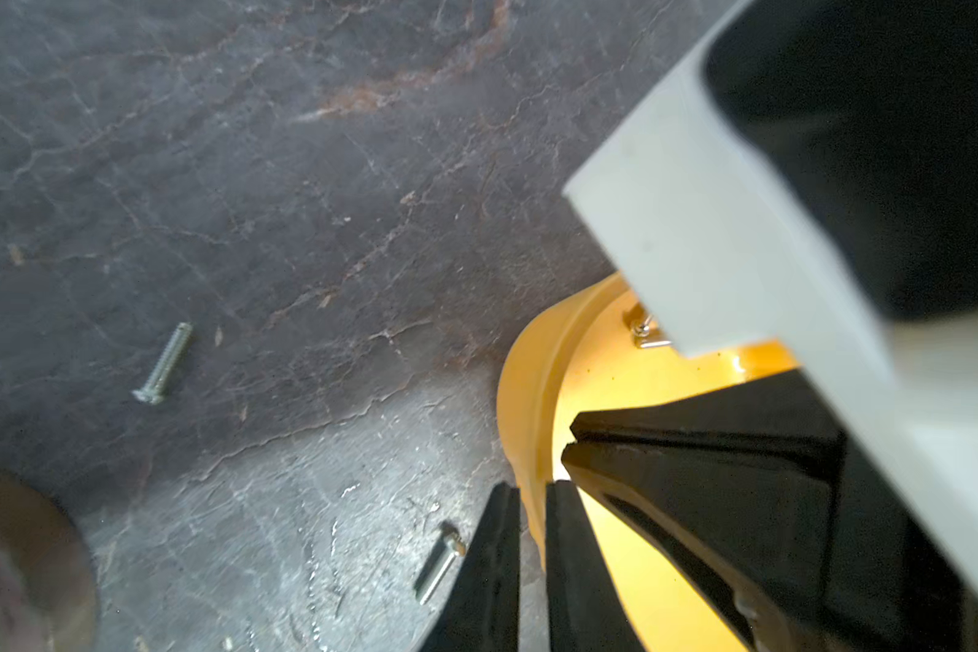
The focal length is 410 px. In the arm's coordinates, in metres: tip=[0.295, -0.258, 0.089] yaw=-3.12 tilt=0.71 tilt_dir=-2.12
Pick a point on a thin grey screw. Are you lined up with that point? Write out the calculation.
Thin grey screw: pixel (150, 395)
Going straight down, the gripper lands at: (443, 434)
Gap right in the image: about -0.093 m
Gap up in the image: about 0.020 m
Image right, in the arm's axes = (cos(yaw), sin(yaw)) = (cos(-3.12), sin(-3.12)) = (-1.000, -0.022)
Image up, in the arm's axes = (-sin(yaw), cos(yaw)) = (0.022, -1.000)
Move = gap right * image right + gap up * image up = -0.093 * (-1.000, -0.022) + 0.020 * (0.022, -1.000) = (0.093, -0.018) m
Goal = tip + move = (0.295, -0.258) + (0.093, -0.018) = (0.388, -0.276) m
Distance to move = sqrt(0.093^2 + (-0.018)^2) = 0.095 m
Lined up (within 0.02 m)? 0.095 >= 0.02, so no
